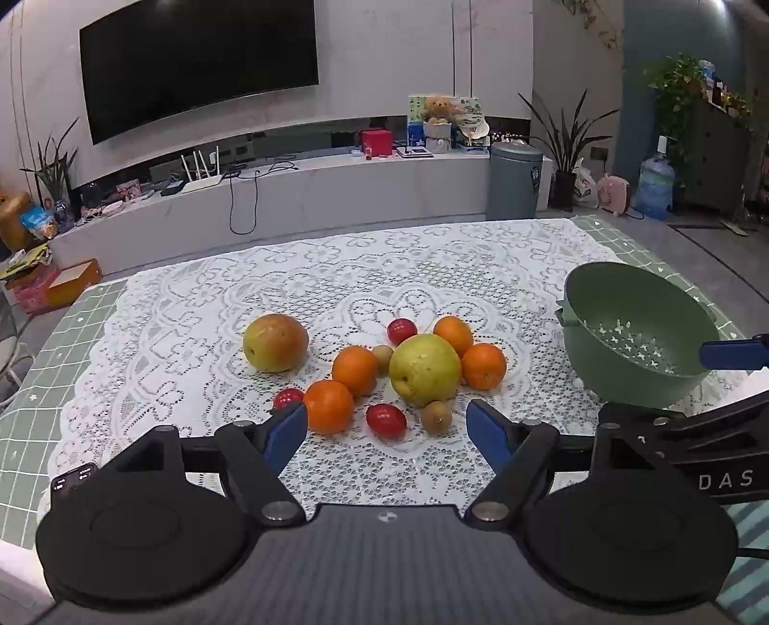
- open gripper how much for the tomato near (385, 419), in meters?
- 0.033 meters
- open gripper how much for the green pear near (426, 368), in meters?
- 0.061 meters
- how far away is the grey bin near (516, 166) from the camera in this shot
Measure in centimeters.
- 139.4 centimeters
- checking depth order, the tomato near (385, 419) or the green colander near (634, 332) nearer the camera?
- the tomato
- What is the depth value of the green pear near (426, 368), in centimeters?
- 29.0 centimeters
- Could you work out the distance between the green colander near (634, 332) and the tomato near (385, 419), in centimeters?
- 33.5 centimeters
